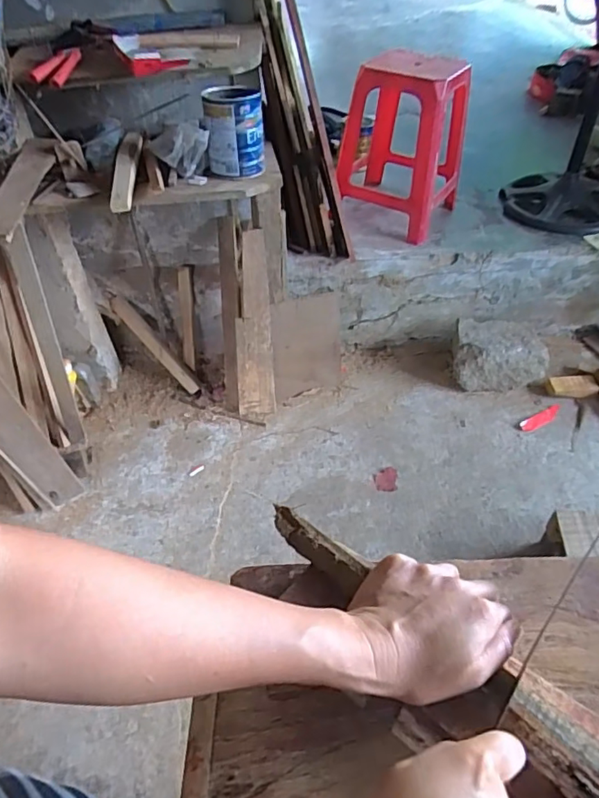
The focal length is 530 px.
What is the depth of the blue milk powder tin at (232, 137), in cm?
120.1
